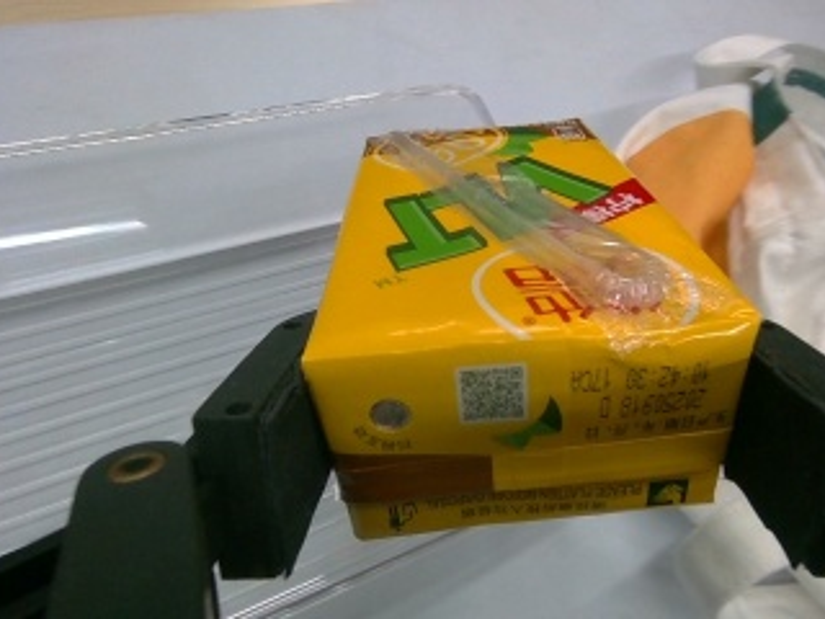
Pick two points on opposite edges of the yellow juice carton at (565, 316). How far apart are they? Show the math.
Physical span: about 6.2 cm
Endpoints: (308, 345), (741, 297)
Span in pixels = sqrt((741 - 308)^2 + (345 - 297)^2) = 436 px
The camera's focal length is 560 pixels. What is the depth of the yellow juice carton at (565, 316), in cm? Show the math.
Depth = focal length * physical span / span in pixels = 560 * 6.2 / 436 = 8.0 cm
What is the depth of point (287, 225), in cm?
26.9
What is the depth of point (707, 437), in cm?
8.4
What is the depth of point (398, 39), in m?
0.342
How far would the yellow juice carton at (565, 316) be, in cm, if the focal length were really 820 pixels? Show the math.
Depth = focal length * physical span / span in pixels = 820 * 6.2 / 436 = 11.7 cm
